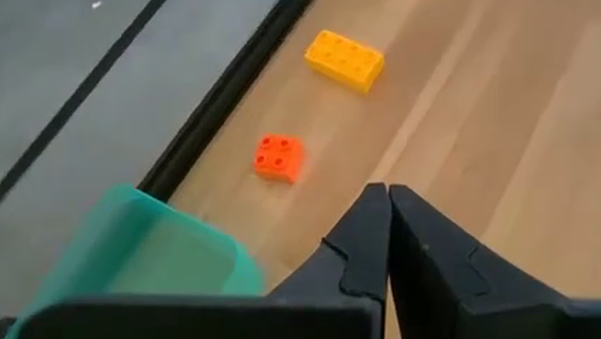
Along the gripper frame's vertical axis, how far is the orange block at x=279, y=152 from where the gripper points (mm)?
down by 89 millimeters
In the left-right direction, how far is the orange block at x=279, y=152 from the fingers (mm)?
left by 62 millimeters
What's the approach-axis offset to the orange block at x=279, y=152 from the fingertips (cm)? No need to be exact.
approximately 25 centimeters
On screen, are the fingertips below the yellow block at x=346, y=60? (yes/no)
yes
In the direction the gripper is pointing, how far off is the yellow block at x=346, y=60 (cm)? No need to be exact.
approximately 30 centimeters
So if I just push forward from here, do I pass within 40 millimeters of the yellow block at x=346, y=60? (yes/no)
yes
